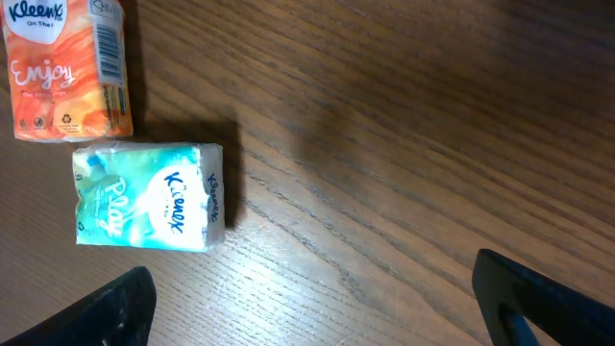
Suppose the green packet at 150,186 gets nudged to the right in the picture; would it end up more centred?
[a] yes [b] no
a

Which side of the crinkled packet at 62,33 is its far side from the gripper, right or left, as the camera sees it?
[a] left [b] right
a

